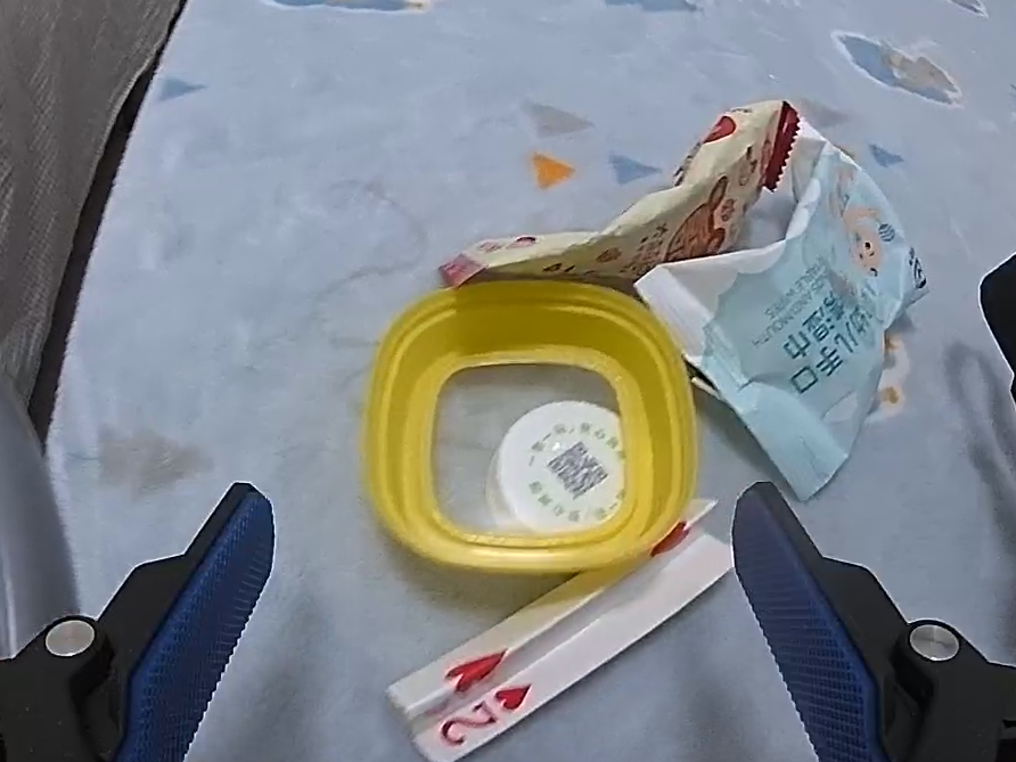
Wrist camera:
The width across the yellow tub works out to 7.4 cm.
When the playing card and the yellow tub are compared by distance to the camera, the closer is the playing card.
